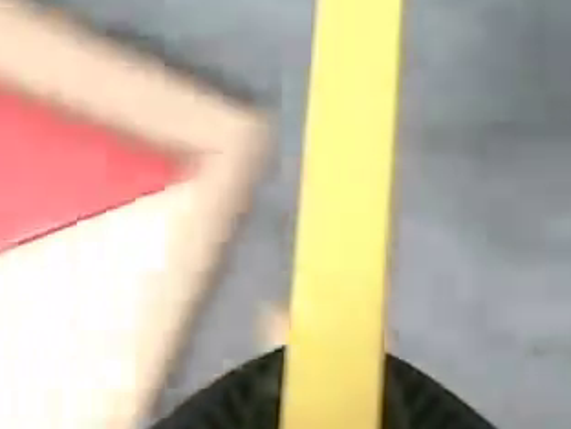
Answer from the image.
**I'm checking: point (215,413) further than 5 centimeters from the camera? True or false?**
true

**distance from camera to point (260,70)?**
About 16.9 centimeters.

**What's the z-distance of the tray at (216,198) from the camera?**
It's about 16.8 centimeters away.

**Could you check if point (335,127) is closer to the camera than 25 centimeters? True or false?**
true

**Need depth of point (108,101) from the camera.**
About 16.9 centimeters from the camera.

